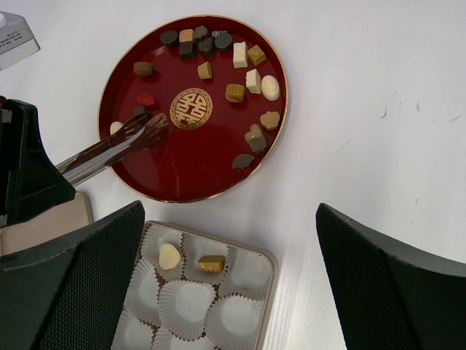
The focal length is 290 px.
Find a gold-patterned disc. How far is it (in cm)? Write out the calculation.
Pixel: (191, 108)
Edge pixels: (170, 109), (212, 109)
Size in the image = 212 - 170 = 42 px
Actual size ≈ 6.9 cm
Distance = focal length * actual size / size in the image = 290 * 6.9 / 42 = 47.6 cm
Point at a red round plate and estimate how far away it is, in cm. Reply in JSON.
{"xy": [196, 171], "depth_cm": 41.9}
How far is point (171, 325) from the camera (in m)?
0.354
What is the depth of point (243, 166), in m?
0.393
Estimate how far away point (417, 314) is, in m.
0.068
